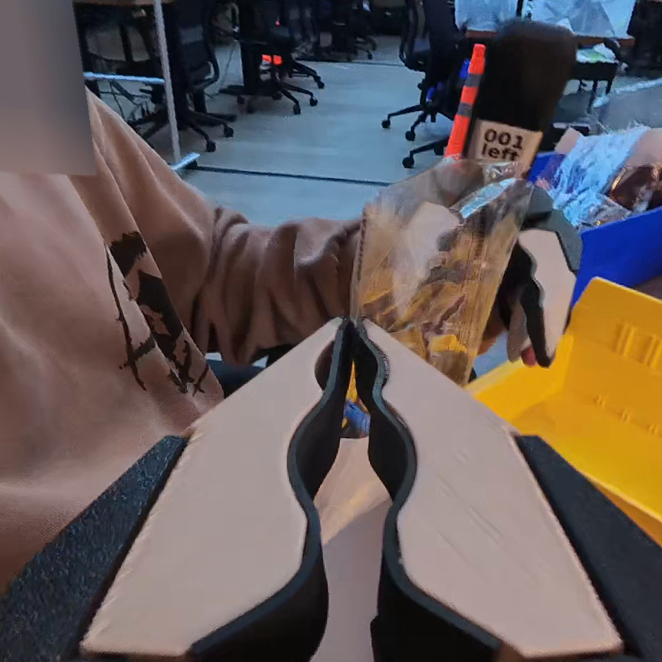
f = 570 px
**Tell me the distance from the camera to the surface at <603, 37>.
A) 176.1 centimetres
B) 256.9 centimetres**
B

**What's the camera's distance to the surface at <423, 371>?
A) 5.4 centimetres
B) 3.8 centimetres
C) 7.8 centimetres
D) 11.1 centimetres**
D

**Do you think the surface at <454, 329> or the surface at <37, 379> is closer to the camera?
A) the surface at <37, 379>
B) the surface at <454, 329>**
B

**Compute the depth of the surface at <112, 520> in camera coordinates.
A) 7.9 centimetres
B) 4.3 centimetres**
A

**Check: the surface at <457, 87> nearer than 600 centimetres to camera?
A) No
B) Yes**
B

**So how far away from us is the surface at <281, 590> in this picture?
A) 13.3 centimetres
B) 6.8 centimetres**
B

